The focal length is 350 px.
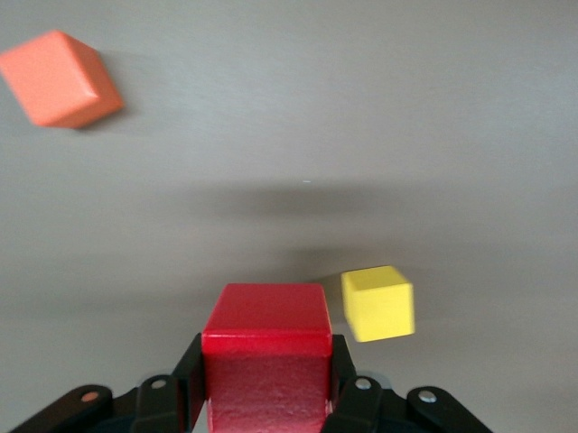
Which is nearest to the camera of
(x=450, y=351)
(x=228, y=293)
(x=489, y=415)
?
(x=228, y=293)

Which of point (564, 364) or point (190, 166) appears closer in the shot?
point (190, 166)

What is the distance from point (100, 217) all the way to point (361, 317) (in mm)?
246

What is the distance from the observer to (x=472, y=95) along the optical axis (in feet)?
1.020

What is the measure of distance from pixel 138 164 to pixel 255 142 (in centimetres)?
10.3

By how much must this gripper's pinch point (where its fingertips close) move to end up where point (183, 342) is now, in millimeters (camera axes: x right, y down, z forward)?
(-97, 59, 183)

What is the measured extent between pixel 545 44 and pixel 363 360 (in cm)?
34.2

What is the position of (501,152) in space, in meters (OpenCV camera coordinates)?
(0.197, -0.064, 0.326)

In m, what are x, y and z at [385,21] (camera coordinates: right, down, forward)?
(0.078, -0.167, 0.291)

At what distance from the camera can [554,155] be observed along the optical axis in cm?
33.1

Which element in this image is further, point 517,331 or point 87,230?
point 517,331

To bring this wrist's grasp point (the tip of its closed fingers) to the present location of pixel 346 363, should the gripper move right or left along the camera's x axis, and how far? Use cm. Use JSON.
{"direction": "right", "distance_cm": 3.1}

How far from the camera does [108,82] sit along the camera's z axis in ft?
0.905

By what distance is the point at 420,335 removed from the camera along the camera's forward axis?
0.367 m

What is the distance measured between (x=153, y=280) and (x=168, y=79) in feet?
0.592

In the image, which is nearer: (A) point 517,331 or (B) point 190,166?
(B) point 190,166

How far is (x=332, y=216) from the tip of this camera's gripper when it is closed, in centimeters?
18.3

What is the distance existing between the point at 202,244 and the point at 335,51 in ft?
0.677

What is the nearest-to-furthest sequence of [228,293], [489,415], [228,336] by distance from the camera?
[228,336], [228,293], [489,415]

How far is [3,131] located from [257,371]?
1.003ft

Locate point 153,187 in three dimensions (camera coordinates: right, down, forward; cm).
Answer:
(-12.2, -2.9, 30.9)

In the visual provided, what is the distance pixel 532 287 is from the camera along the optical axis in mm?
365

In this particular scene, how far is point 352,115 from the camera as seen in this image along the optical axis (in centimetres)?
30.8

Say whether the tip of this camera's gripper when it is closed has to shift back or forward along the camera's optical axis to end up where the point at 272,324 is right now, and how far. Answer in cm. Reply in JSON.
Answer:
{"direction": "back", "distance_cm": 3.2}

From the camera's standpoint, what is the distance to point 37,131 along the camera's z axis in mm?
290

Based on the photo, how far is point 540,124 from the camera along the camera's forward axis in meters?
0.323

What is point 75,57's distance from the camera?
241mm
